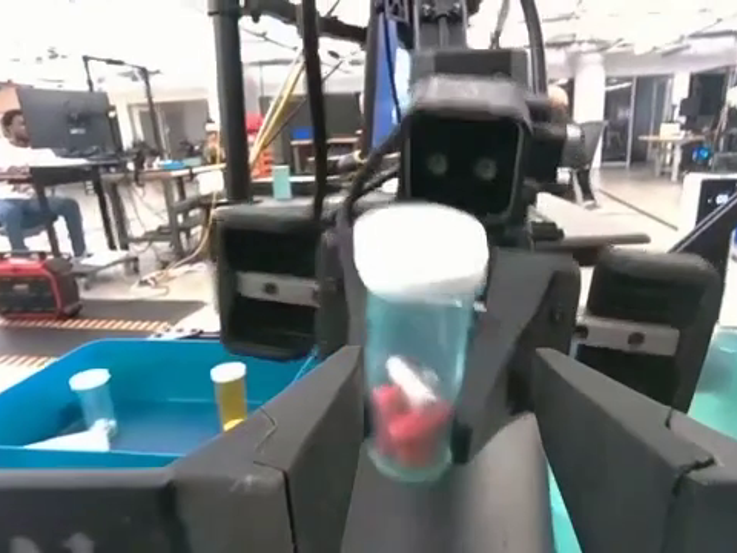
| camera-nearest of point <657, 421> and point <702, 117> | point <657, 421> |
| sensor-to-point <109, 324> distance (centimetres) | 319.8 |
| closer one (point <198, 438>, point <143, 49>) | point <198, 438> |
| camera range gap point <2, 415> over point <429, 162> (centimetres) | 24.7 |
